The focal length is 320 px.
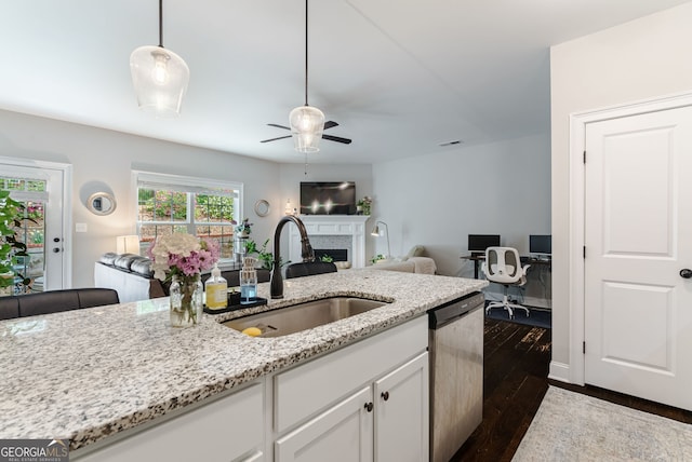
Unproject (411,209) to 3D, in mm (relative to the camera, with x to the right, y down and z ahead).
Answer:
(1348, -434, 6684)

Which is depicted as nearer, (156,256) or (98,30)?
(156,256)

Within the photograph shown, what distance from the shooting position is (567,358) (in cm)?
254

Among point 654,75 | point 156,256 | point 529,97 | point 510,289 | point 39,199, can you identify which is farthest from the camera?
point 510,289

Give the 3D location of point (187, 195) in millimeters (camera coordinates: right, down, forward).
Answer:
(-2920, -648, 5980)

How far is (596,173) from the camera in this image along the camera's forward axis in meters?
2.42

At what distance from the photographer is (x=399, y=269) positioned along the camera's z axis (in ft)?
14.5

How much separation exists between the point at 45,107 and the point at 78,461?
16.6 feet

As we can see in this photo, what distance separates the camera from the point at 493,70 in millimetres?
3049

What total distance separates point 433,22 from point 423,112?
1.84 m

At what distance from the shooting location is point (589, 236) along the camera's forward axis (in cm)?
246

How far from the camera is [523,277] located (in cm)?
447

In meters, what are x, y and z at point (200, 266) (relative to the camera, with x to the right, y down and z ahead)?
(-0.48, 0.12, 1.08)

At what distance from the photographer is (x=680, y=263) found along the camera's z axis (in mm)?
2137

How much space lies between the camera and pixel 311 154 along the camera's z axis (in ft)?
21.3

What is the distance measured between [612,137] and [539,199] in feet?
9.52

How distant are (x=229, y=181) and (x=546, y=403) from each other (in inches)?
233

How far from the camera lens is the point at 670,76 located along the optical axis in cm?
217

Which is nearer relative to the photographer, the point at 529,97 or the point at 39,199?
the point at 529,97

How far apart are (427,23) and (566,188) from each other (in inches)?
64.6

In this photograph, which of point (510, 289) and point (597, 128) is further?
point (510, 289)

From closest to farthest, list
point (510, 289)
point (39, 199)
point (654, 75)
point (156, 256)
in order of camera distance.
point (156, 256) → point (654, 75) → point (39, 199) → point (510, 289)

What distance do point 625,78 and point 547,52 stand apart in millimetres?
647
